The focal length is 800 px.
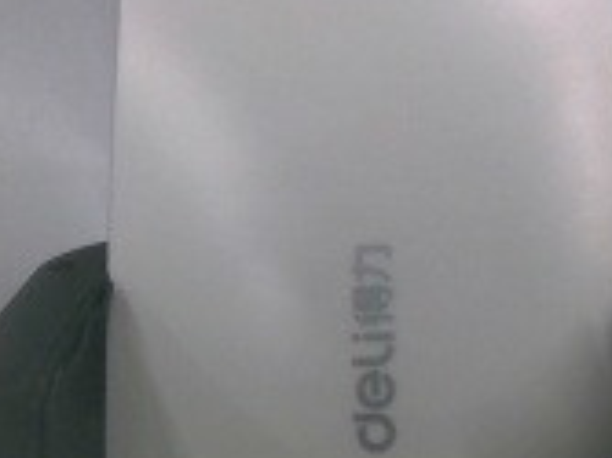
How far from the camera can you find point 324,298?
88 mm

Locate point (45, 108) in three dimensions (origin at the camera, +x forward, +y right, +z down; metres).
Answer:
(0.226, -0.074, -0.034)

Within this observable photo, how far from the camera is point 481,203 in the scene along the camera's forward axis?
9.0 centimetres

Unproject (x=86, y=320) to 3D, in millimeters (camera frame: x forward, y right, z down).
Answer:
(81, -22, 9)

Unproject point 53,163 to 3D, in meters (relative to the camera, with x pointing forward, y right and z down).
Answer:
(0.215, -0.068, -0.018)

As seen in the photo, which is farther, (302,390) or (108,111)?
(108,111)

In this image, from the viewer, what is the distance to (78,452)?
3.01 inches

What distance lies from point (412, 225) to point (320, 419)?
0.078 ft

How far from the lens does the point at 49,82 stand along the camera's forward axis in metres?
0.23

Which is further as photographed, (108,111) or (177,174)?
(108,111)

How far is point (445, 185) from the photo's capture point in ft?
0.30

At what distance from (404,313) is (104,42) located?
0.625ft

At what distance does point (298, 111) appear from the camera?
92mm

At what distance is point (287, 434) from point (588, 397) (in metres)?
0.03

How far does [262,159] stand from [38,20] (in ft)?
0.60

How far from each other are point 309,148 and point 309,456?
0.03 metres

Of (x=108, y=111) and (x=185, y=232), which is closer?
(x=185, y=232)

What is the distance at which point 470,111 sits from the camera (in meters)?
0.09

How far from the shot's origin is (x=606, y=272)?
0.293 feet

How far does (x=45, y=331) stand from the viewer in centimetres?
7.7
